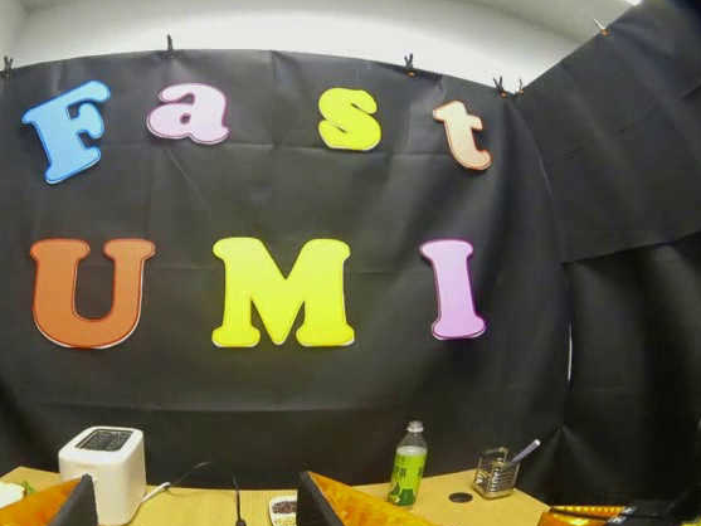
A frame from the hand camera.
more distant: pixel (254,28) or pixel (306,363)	Pixel (254,28)
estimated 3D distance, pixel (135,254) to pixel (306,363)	19.9 inches
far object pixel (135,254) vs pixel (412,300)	Pixel (412,300)
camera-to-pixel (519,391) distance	38.2 inches
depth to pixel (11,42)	36.7 inches
